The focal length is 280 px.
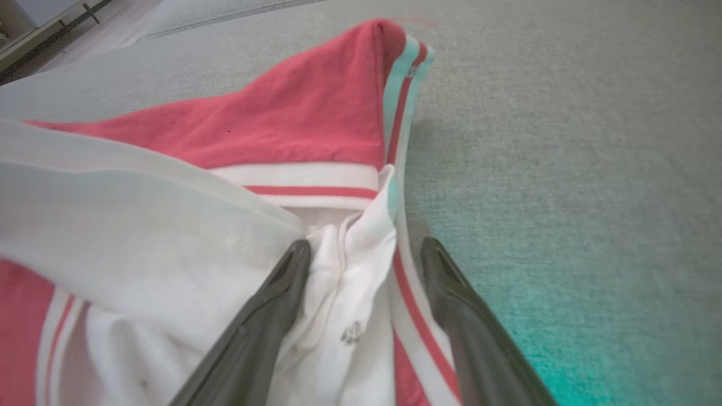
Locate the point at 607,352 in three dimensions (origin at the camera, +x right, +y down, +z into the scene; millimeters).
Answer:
(69, 36, 75)

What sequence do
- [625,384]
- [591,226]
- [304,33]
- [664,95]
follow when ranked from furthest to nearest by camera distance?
1. [304,33]
2. [664,95]
3. [591,226]
4. [625,384]

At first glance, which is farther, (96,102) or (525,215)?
(96,102)

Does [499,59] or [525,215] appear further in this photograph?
[499,59]

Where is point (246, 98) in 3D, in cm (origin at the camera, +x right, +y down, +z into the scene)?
(-4.9, -5.4, 11.7)

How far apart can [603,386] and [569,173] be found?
72 mm

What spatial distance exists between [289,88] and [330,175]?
0.136ft

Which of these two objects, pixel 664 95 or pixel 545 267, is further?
pixel 664 95

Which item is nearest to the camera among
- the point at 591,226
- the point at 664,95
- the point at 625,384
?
the point at 625,384

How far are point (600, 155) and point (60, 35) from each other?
338.6 cm

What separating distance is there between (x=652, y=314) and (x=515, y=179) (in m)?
0.06

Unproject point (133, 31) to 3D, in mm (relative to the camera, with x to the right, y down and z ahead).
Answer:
(-1435, -1224, 1670)

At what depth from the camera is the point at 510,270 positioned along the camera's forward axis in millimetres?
90

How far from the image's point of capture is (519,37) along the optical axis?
0.16m

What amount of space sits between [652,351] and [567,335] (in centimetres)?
2.2

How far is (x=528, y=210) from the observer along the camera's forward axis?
9.9cm

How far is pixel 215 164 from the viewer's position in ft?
0.38

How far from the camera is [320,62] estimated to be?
0.11 metres

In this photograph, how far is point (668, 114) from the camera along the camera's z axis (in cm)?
11.2

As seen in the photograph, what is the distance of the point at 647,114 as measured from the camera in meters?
0.11

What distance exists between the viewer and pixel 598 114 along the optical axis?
11.7 cm

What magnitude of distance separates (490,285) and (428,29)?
0.17 meters

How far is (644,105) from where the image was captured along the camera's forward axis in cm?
11.7
